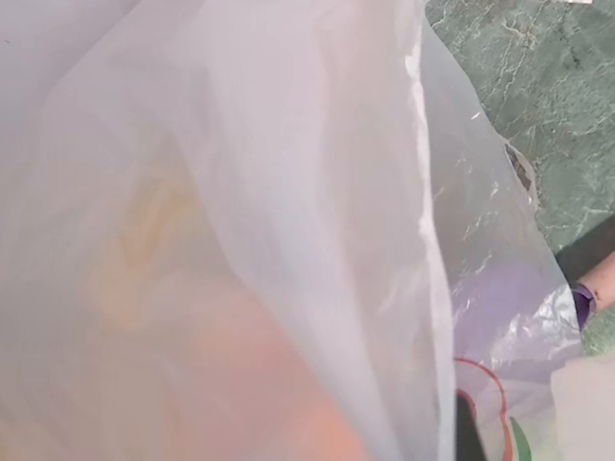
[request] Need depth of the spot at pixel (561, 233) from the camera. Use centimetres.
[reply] 28.5
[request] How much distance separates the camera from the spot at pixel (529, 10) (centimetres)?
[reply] 29.0
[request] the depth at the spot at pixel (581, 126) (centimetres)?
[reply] 28.6
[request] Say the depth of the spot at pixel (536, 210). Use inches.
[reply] 11.3
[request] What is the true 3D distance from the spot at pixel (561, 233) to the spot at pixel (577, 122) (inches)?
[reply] 2.4
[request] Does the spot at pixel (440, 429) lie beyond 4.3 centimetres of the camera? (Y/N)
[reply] Y
